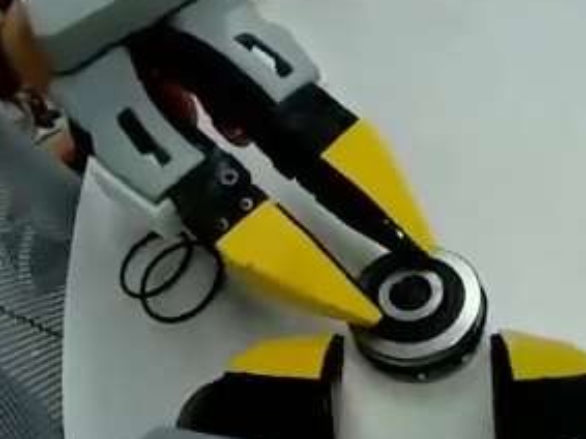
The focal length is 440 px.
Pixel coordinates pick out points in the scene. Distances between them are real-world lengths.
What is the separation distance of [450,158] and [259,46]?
0.327 feet

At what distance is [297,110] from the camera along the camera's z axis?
5.40 inches

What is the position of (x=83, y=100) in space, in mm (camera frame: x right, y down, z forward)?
(-72, -35, 131)

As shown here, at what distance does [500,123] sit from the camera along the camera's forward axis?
0.630ft

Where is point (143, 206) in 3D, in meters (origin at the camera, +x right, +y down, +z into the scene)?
(-0.044, -0.002, 0.125)

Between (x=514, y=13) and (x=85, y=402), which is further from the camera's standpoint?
(x=514, y=13)

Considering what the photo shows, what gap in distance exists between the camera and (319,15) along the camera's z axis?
1.305ft

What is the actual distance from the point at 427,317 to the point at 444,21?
0.869ft

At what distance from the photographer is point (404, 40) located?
293 millimetres

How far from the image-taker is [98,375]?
0.565 feet

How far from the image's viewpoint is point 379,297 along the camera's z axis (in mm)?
129

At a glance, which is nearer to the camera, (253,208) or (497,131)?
(253,208)

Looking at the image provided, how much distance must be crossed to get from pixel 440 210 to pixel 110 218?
0.19m

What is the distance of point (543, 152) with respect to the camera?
0.551 ft

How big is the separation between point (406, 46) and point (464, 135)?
0.12 metres

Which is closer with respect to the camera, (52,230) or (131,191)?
(131,191)

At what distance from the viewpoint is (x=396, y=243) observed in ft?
0.44
